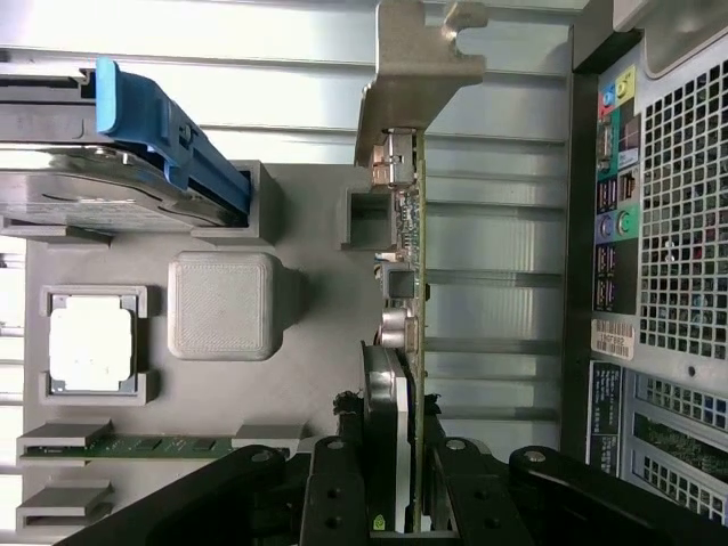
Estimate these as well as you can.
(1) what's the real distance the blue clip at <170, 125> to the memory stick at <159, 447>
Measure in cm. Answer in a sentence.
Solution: In the real scene, the blue clip at <170, 125> and the memory stick at <159, 447> are separated by 18.6 centimeters, point to point.
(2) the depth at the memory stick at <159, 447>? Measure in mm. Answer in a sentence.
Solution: The camera sees the memory stick at <159, 447> at a depth of 236 millimeters.
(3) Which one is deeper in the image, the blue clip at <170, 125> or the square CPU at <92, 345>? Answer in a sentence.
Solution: From the camera's viewpoint, the farther of the square CPU at <92, 345> and the blue clip at <170, 125> is the square CPU.
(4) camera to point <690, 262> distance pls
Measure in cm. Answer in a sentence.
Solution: Along the camera's viewing axis, point <690, 262> is 17.8 centimeters out.
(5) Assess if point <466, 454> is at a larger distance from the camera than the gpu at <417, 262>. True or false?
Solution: false
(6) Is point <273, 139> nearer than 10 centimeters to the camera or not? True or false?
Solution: false
